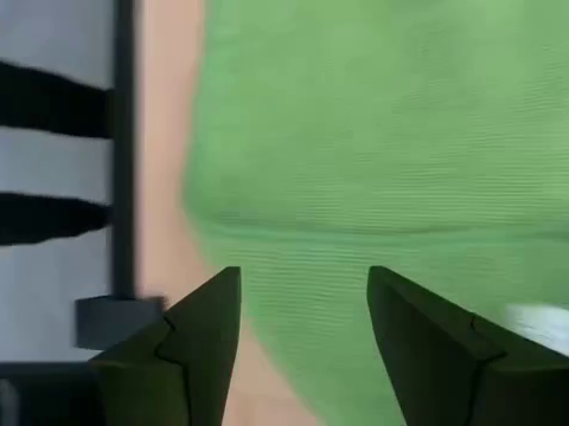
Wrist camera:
### Which gripper side, right or left, should face the white tag located at [552, 326] for a sideways push, as the camera sees it?
right

### Reading the camera's view from left to right, is the gripper reached after the white tag located at [552, 326]?
no

### Which vertical edge of the picture, right or left, is furthest from the green microfiber towel located at [426, 143]?
left

